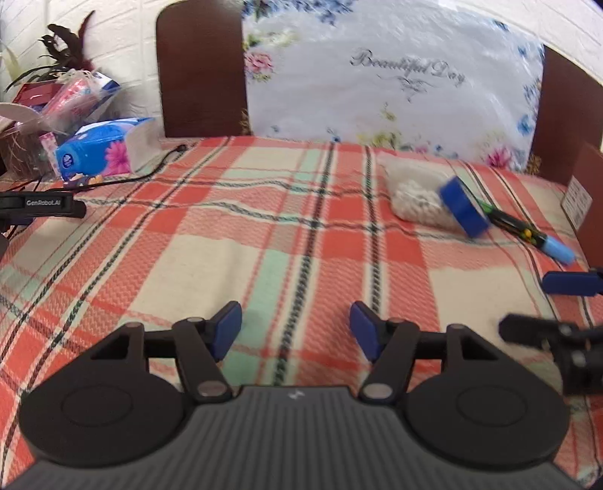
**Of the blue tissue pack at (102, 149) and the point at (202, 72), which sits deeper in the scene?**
The point at (202, 72).

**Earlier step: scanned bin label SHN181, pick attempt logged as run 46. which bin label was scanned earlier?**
The scanned bin label was SHN181.

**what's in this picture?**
A wrist or gripper camera view of a table with a patterned cloth, a few small items toward the back and sides, and black gripper parts in the foreground.

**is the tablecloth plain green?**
No, it's a checked cloth, mostly red-orange and cream with black and pale green stripes.

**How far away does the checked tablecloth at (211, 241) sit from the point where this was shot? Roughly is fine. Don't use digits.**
Two hundred two millimetres.

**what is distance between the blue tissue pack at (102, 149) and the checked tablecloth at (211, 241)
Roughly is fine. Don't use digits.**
Two hundred twenty-three millimetres.

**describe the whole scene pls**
The gripper's black fingers with blue tips are at the bottom, open over a mostly clear cloth-covered table. Various items sit around the edges, including a clear bag of white stuff on the right and a cluttered pile on the left. Behind the table are dark brown panels, a light floral-printed sheet and a white brick-patterned wall.

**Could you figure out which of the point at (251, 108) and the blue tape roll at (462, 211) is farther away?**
The point at (251, 108).

